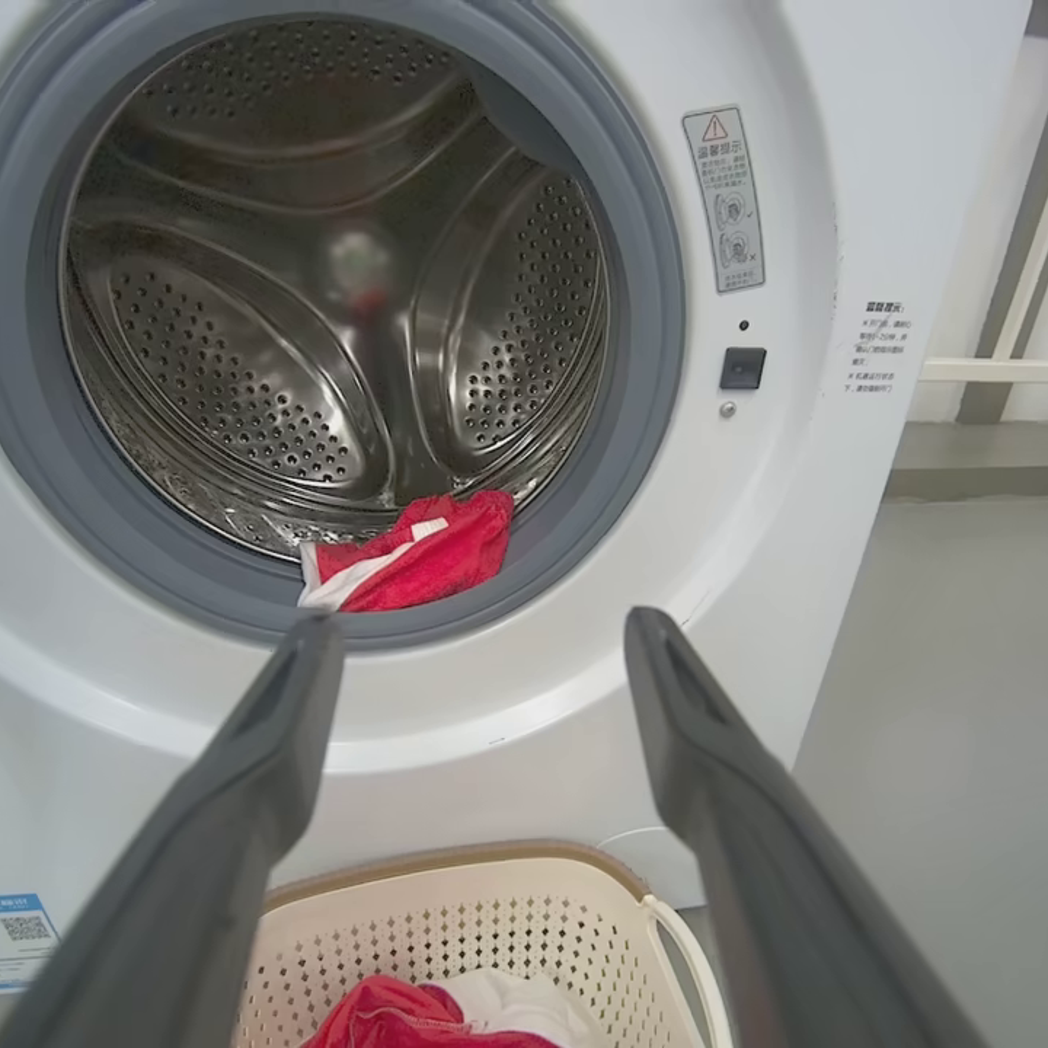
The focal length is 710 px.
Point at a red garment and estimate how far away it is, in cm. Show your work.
Pixel: (430, 558)
Endpoints: (304, 588), (508, 524)
Apparent size = sqrt((508 - 304)**2 + (588 - 524)**2) = 214 px
Actual size ~ 12.6 cm
Distance = focal length * actual size / apparent size = 710 * 12.6 / 214 = 41.8 cm
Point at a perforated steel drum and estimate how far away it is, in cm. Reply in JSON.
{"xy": [339, 296], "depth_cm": 64.3}
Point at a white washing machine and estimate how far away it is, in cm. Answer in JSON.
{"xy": [139, 220], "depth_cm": 59.3}
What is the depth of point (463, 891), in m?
0.486
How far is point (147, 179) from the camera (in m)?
0.580
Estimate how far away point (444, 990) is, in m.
0.478
